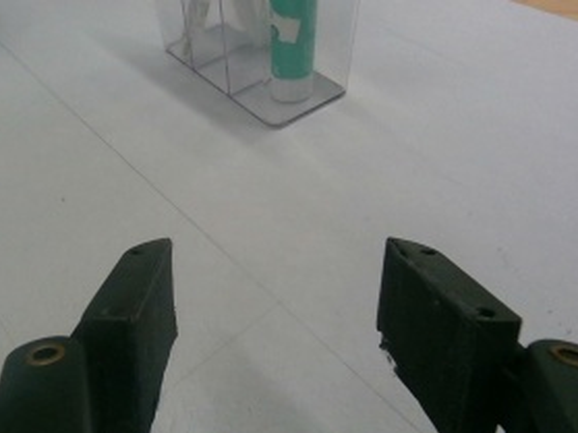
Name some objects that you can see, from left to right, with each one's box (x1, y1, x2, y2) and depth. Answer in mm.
- clear plastic container: [155, 0, 358, 126]; 227 mm
- teal tube: [269, 0, 317, 102]; 214 mm

